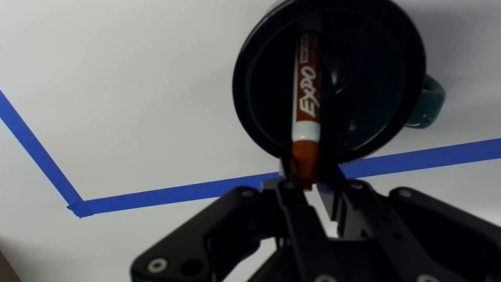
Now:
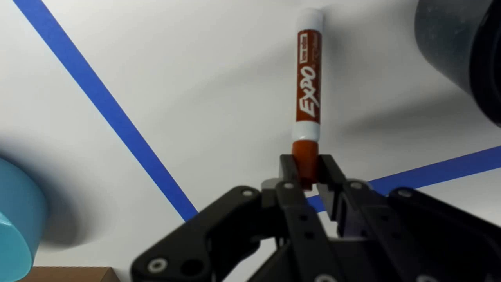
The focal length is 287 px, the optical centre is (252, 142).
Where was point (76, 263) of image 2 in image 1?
out of view
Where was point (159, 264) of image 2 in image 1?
on the gripper
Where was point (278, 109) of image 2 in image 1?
[144, 103]
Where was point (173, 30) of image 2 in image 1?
[39, 12]
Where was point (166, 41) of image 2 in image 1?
[32, 21]
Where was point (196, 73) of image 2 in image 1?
[64, 56]
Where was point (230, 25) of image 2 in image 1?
[94, 18]
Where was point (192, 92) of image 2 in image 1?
[61, 74]
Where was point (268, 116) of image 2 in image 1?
[135, 108]
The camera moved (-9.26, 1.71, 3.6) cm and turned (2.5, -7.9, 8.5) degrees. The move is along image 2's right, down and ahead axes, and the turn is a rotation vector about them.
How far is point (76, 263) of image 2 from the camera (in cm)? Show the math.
In image 1: out of view, so can't triangulate
Estimated depth ≈ 42.0 cm
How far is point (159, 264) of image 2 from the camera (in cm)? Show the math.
In image 1: it moves with the camera, so can't triangulate
Estimated depth ≈ 8.3 cm
